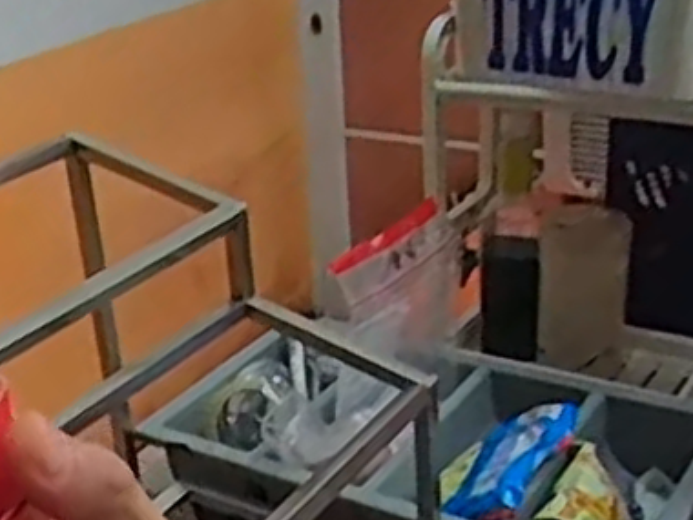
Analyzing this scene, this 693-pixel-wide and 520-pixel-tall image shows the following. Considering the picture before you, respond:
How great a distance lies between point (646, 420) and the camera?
3.638 feet

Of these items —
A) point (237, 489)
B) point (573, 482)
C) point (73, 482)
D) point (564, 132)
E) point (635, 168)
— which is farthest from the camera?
point (564, 132)

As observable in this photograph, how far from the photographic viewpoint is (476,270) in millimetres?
1282

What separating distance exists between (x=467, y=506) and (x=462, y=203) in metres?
0.443

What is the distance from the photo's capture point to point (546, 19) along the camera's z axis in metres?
1.060

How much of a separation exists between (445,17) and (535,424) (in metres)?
0.397

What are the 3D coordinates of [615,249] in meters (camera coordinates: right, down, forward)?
(0.268, -0.011, 1.183)

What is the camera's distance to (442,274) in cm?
120.5

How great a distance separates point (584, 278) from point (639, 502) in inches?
9.69

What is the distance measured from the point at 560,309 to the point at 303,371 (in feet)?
0.944

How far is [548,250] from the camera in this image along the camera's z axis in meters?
1.216

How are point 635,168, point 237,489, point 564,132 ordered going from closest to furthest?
point 237,489
point 635,168
point 564,132

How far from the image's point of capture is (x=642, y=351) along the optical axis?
4.173 feet

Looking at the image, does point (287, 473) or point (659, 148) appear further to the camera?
point (659, 148)

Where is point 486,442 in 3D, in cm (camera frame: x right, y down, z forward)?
(12.7, 16.7, 106.5)

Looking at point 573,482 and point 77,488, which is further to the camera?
point 573,482

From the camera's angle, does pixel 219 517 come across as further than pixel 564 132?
No

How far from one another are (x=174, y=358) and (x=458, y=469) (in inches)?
10.72

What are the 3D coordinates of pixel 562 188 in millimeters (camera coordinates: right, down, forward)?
(299, -99, 1639)

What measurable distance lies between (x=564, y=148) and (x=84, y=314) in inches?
30.47

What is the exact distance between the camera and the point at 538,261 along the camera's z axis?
48.36 inches

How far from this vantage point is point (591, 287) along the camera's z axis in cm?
123.8

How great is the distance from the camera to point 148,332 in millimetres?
1017
